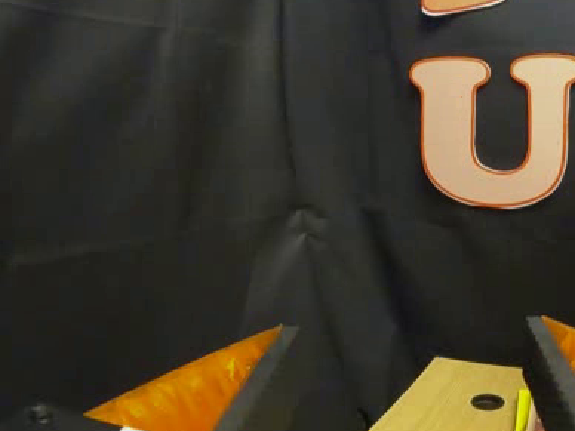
Compute the norm of the vector from the surface at (236, 319) to the surface at (301, 88). I need it in inches. 21.2
does the surface at (467, 347) sit further than 30 inches away from the lens
True or false? True.
If you stretched a string from the surface at (252, 171) straight to the surface at (440, 378), how long would it be in inches? 22.4
How far back from the lens is the surface at (236, 319) in inches? 35.7
Between the surface at (440, 378) and the surface at (495, 409), which is at greater depth? surface at (440, 378)
Which object has the greater depth, the surface at (397, 408) or the surface at (301, 88)? surface at (301, 88)
Taking depth into account, what's the distance between the surface at (467, 347) and the surface at (495, 409) in inches? 9.3
distance camera the surface at (252, 171)
I need it in inches. 36.3
